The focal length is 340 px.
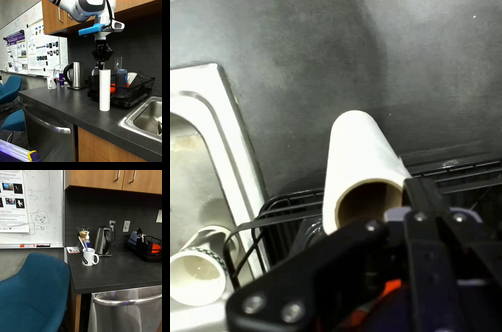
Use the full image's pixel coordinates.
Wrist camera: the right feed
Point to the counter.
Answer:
[479, 92]

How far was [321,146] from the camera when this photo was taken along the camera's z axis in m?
0.376

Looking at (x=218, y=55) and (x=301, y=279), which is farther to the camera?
(x=218, y=55)

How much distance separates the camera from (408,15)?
0.331 metres

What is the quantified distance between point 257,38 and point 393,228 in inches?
11.05

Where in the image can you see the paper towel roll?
(358, 157)

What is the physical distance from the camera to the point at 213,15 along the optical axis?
0.337 m

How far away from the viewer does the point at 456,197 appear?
36.0 centimetres

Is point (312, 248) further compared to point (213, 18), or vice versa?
point (213, 18)

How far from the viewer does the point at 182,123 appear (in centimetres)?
50.9

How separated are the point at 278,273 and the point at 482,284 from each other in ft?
0.186

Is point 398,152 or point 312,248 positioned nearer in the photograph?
point 312,248

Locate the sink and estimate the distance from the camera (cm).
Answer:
[224,134], 37.1 cm

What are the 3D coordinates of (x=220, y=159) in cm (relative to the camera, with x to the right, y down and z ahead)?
(-12.5, -0.7, 38.0)

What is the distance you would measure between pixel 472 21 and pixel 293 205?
254 millimetres

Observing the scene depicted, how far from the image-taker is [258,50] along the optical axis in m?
0.346

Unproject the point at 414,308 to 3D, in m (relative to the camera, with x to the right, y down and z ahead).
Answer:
(0.017, 0.032, 0.074)

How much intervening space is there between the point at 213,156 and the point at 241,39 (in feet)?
0.416

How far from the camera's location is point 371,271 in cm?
12.1

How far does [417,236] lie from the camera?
0.364 ft
